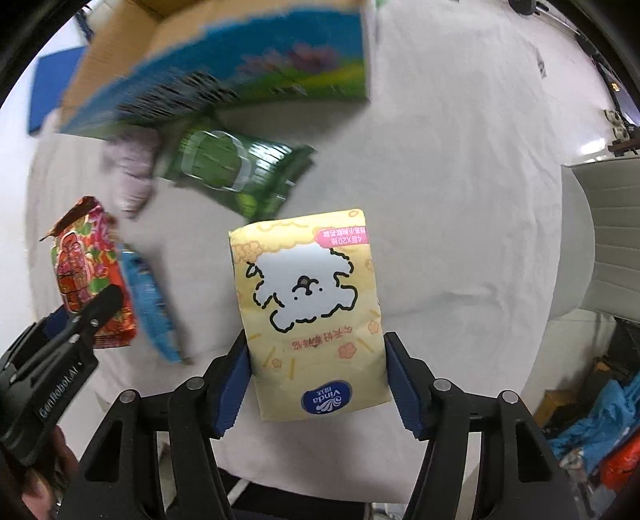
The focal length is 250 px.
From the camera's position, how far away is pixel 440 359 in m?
0.18

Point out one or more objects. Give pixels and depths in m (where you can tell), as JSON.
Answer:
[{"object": "pale chair", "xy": [611, 224]}, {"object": "white dog drawing", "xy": [308, 304], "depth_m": 0.105}, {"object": "red packet", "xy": [85, 264]}, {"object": "blue packet", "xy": [148, 304], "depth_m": 0.209}]

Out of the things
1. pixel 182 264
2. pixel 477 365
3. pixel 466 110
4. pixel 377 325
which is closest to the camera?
pixel 377 325

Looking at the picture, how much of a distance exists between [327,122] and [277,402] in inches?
7.68

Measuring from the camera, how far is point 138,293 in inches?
8.19

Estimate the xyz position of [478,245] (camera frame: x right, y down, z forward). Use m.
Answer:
(0.124, -0.019, 0.163)

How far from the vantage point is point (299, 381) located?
0.10 meters

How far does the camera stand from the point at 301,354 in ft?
0.34

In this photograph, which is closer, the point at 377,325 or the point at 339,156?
the point at 377,325

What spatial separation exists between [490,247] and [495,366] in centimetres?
11.0

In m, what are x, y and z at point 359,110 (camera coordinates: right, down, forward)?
(0.032, -0.128, 0.166)

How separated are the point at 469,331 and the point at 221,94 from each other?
0.965ft

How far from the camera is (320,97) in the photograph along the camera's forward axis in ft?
0.56

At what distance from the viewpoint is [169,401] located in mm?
60

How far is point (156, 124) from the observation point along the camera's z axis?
200 mm

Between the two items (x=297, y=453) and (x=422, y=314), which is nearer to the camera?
(x=422, y=314)

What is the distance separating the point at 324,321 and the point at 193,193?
0.590ft

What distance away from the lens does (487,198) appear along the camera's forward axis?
156mm
